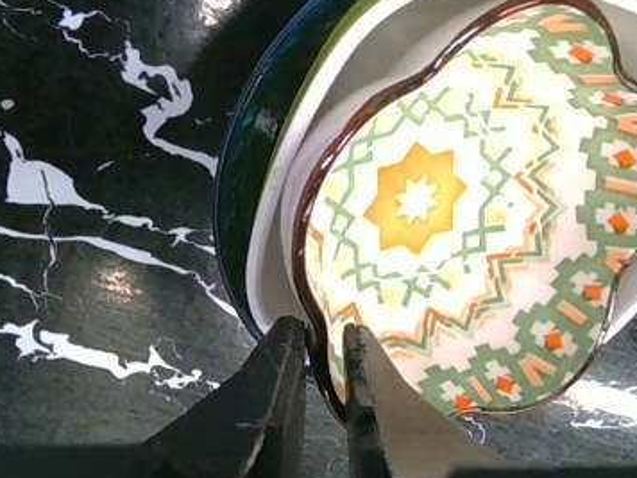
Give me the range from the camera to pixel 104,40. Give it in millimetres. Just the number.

188

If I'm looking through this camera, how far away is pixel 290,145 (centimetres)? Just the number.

13.6

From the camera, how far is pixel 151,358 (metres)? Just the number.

0.219

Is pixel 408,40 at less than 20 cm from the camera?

yes

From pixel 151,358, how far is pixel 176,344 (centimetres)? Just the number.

0.9

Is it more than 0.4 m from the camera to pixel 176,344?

no

